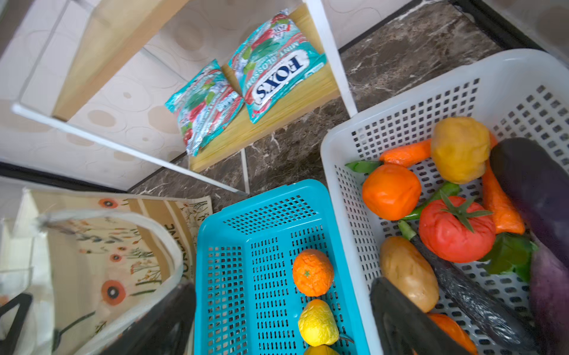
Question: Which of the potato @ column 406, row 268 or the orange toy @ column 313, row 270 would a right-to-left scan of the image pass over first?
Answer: the potato

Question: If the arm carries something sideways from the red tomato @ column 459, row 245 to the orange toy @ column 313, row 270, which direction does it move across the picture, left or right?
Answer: left

